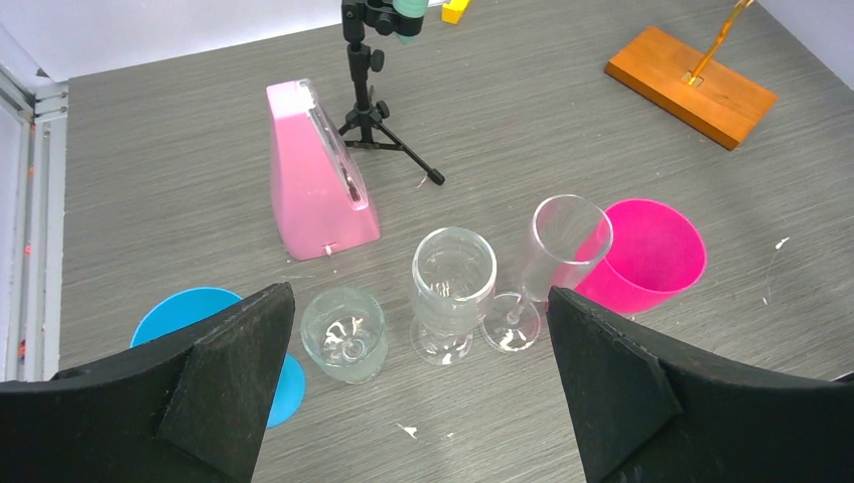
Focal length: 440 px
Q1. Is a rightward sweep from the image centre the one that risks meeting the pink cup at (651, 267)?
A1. yes

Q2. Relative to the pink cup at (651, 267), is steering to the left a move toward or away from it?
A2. away from

